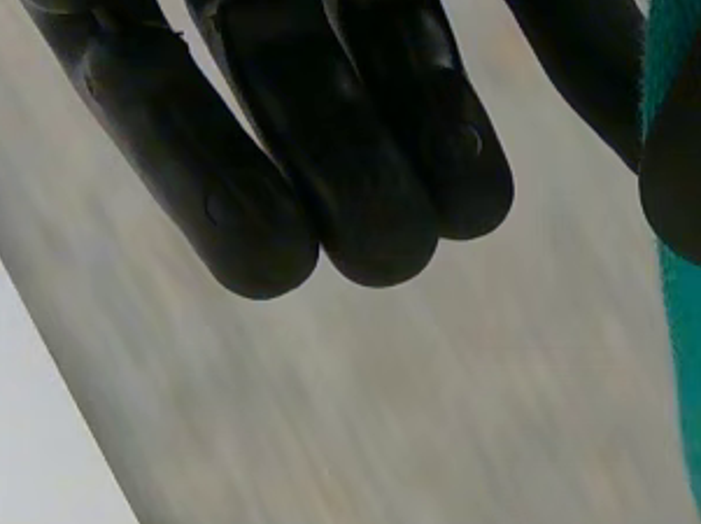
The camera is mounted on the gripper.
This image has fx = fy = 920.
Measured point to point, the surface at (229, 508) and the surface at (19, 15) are 30.6 cm apart.
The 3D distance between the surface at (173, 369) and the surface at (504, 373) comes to 19.2 cm.
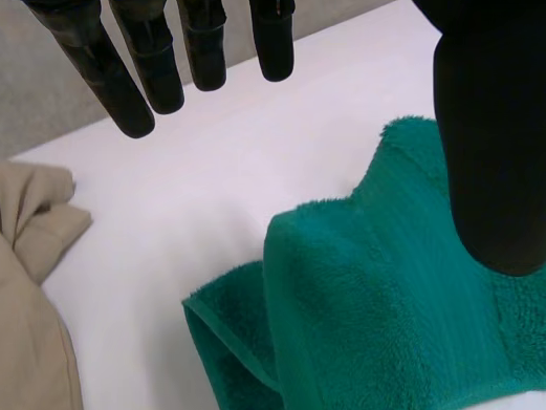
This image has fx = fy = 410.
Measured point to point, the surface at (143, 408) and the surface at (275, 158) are 24.2 cm apart.
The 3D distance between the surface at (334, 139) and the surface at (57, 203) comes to 27.2 cm.
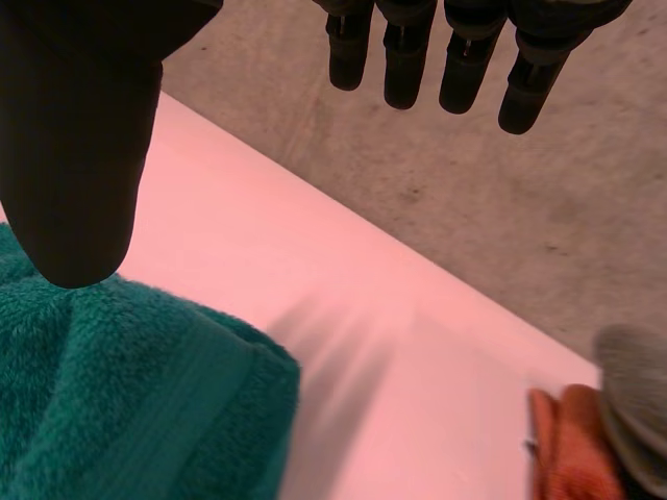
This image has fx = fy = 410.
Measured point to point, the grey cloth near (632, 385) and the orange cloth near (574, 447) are 5.7 cm apart.
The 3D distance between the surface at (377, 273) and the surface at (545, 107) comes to 30.0 cm.
